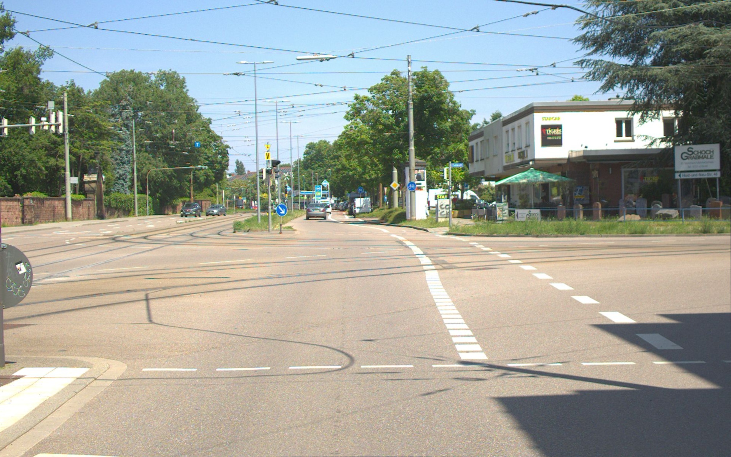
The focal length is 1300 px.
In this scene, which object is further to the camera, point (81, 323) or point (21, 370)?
point (81, 323)

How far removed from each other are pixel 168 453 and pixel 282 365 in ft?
13.7

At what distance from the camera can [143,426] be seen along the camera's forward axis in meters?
9.11

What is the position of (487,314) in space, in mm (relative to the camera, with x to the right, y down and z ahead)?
(1631, 1190, 17172)

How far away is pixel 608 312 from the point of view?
1728 cm

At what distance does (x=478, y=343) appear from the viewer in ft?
45.4

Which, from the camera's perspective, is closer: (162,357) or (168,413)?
(168,413)

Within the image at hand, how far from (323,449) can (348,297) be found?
39.6 feet

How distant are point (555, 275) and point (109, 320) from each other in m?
10.9

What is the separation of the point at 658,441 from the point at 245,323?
28.1ft

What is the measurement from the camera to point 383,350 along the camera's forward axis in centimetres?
1357

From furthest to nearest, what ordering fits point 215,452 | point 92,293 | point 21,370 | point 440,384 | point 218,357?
point 92,293 > point 218,357 > point 21,370 > point 440,384 > point 215,452

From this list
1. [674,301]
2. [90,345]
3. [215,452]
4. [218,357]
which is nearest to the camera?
[215,452]

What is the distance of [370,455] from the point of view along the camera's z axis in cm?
794

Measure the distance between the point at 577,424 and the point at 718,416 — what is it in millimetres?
1041

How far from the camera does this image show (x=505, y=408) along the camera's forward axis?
9625mm

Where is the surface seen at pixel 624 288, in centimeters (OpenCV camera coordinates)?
(435, 107, 2174)

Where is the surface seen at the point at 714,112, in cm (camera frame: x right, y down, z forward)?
(1730, -543, 6429)

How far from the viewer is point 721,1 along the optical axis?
60.0m

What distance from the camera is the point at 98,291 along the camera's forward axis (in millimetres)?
22529

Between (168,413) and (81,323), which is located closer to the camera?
(168,413)

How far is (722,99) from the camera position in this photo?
64425mm

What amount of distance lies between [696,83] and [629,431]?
54.1 metres
